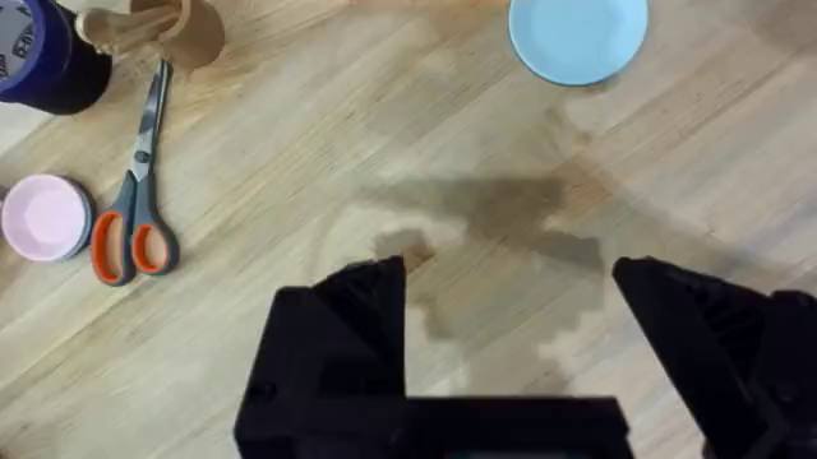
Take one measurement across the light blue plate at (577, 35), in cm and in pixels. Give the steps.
Real span: about 10.6 cm
Opposite edges: (512, 43), (641, 43)
Span in pixels = 641 - 512 = 129 px
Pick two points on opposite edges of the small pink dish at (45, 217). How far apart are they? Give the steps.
Real span: about 8.0 cm
Opposite edges: (47, 174), (47, 262)
Span in pixels = 262 - 174 = 88 px
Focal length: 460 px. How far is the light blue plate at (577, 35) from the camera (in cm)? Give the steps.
Distance = focal length * real span / span in pixels = 460 * 10.6 / 129 = 37.8 cm
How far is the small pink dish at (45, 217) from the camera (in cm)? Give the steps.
Distance = focal length * real span / span in pixels = 460 * 8.0 / 88 = 41.8 cm
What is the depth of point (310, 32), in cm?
42.2
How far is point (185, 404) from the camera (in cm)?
42.6
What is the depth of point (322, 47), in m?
0.421
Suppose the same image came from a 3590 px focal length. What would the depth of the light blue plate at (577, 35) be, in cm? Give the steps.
Distance = focal length * real span / span in pixels = 3590 * 10.6 / 129 = 295.0 cm
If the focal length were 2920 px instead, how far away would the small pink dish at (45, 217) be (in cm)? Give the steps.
Distance = focal length * real span / span in pixels = 2920 * 8.0 / 88 = 265.5 cm
